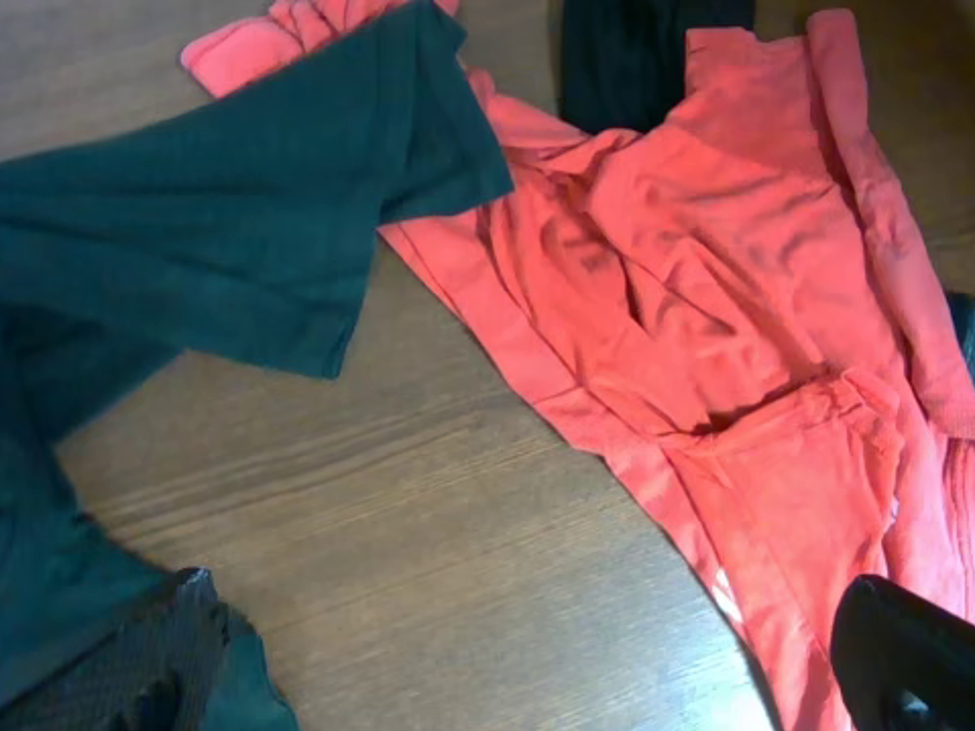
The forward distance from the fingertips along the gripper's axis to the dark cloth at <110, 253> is 31.6 cm.
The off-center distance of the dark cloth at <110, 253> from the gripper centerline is 25.5 cm left.
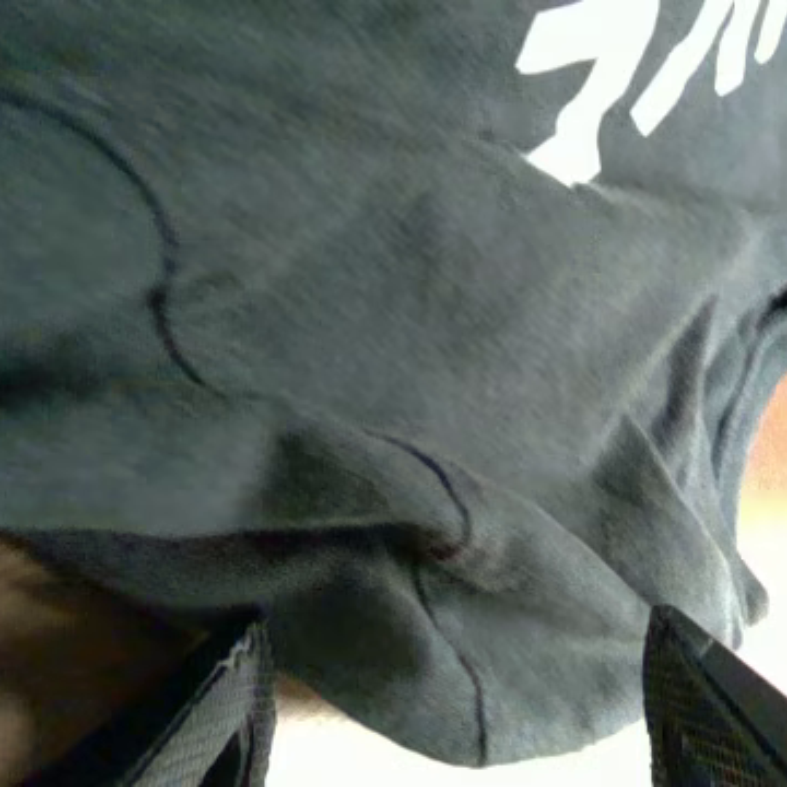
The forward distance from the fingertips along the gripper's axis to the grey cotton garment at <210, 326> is 0.8 cm.
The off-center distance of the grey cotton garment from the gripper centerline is 2.9 cm left.
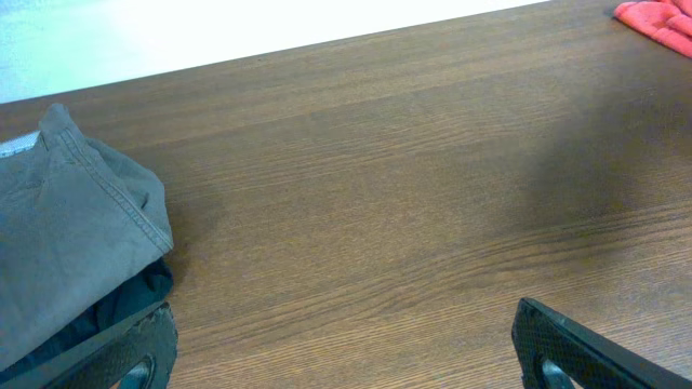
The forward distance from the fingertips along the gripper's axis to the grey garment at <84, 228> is 18.6 cm.
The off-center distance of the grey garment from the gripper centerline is 22.6 cm left.
